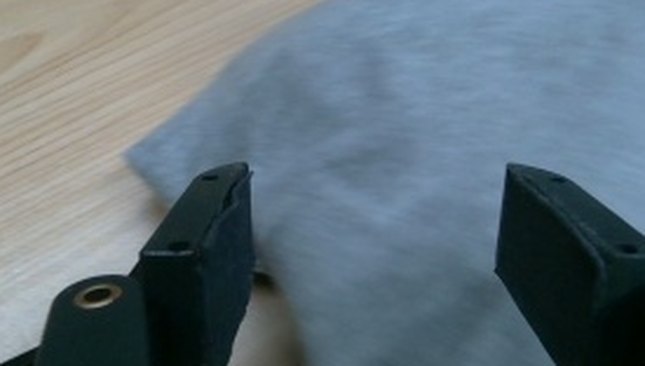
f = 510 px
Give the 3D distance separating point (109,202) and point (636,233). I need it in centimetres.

Best guess: 13.0 centimetres.

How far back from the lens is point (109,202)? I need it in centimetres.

That's 14.7 centimetres.

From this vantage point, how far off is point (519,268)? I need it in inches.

About 3.6 inches from the camera.

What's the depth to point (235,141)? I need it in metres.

I'd say 0.143 metres.

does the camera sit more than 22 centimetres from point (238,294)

Nope.

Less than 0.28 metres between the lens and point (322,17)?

Yep.

